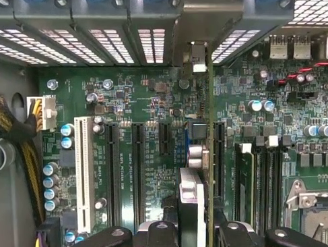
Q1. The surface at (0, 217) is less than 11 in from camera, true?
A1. yes

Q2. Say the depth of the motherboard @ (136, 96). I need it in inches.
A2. 8.2 in

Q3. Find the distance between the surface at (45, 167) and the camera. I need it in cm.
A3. 20.2 cm

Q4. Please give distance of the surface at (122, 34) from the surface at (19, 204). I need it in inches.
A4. 5.7 in

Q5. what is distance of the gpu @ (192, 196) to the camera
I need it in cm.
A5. 12.9 cm

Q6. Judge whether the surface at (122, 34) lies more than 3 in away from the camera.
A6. yes

